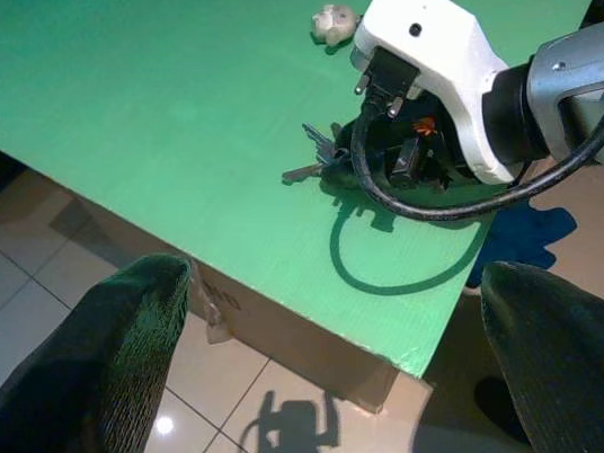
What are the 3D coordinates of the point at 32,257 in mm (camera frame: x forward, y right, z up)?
(882, -531, -62)

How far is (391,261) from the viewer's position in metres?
0.268

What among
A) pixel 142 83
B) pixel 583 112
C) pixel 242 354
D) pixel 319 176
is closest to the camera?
pixel 583 112

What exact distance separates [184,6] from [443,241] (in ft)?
1.078

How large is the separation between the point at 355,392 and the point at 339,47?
0.470 m

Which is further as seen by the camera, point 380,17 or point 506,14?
point 506,14

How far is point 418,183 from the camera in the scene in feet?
0.813

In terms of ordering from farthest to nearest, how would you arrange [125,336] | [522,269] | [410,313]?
[410,313]
[522,269]
[125,336]

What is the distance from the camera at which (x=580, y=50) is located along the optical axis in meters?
0.183

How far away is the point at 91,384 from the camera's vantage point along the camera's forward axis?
0.058 m

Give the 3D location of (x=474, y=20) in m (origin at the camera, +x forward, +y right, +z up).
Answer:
(0.197, 0.074, 0.088)

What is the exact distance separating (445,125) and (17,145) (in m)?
0.311

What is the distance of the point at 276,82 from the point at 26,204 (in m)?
0.816

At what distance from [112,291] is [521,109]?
0.187 m

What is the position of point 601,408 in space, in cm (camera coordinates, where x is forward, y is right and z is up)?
(6.2, 4.1, -2.5)

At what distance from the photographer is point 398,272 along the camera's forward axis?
0.869 ft

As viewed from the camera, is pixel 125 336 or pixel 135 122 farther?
pixel 135 122

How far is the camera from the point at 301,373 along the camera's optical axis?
2.414 ft

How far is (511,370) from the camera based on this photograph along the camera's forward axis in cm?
8.7

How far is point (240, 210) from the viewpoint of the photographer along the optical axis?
11.64 inches

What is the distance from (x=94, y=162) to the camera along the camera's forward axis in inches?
12.91

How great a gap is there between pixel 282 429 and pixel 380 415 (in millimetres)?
157
